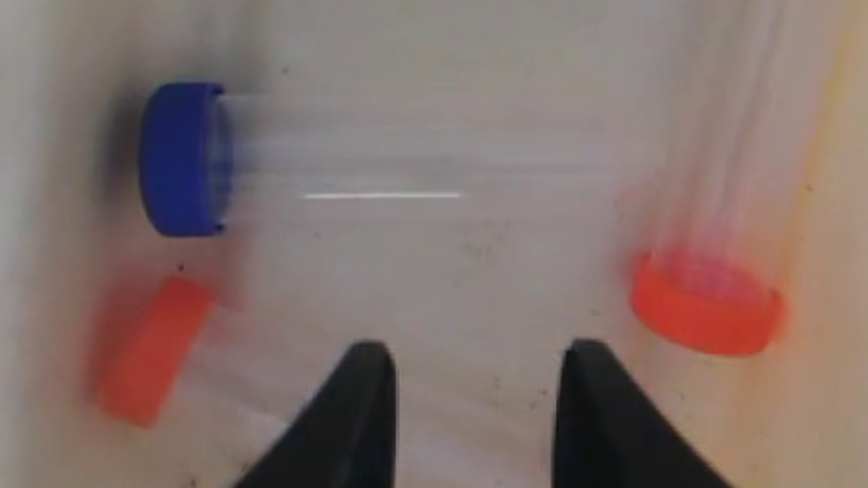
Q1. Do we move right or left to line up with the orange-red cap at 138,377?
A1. Left.

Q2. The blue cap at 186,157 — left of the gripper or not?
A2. Yes.

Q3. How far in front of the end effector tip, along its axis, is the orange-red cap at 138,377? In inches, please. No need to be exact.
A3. 3 in.

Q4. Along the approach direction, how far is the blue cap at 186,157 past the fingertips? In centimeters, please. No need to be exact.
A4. 8 cm.

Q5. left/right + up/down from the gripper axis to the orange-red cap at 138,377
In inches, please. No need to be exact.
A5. Left: 3 in, down: 2 in.

